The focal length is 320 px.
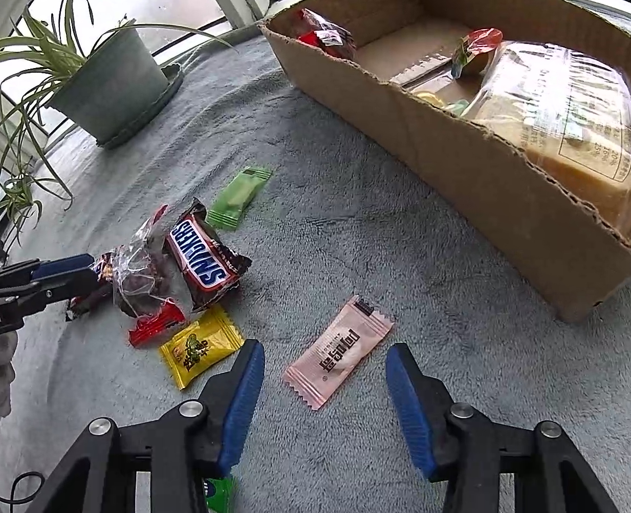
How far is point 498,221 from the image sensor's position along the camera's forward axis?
10.4cm

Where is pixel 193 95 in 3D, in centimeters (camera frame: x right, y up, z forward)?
(-13.3, 17.6, 29.3)

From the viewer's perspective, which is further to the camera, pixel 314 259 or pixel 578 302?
pixel 314 259

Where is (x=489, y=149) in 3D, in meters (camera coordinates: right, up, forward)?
(0.050, 0.032, 0.078)

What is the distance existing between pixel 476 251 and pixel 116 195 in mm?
301

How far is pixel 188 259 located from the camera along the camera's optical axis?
6.15 inches

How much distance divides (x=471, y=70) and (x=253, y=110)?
6.52 inches

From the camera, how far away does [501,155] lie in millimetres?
75

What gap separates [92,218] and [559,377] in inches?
14.92

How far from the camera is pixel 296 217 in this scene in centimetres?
16.5

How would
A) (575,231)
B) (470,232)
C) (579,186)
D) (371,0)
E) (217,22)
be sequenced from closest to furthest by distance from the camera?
1. (575,231)
2. (579,186)
3. (470,232)
4. (371,0)
5. (217,22)

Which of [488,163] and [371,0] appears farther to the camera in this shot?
[371,0]

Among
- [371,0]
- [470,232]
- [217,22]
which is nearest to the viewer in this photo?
[470,232]

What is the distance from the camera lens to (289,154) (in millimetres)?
191

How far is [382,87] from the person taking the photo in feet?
0.34

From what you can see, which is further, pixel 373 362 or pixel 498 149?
pixel 373 362

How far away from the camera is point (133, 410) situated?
0.15m

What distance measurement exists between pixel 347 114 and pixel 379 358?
0.13m

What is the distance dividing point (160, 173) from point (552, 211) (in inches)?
10.54

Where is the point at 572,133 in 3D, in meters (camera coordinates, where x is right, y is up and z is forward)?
(0.102, 0.051, 0.087)

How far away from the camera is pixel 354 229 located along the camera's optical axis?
14.9 centimetres

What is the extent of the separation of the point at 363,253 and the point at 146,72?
33.9cm

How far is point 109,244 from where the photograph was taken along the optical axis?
0.23 metres
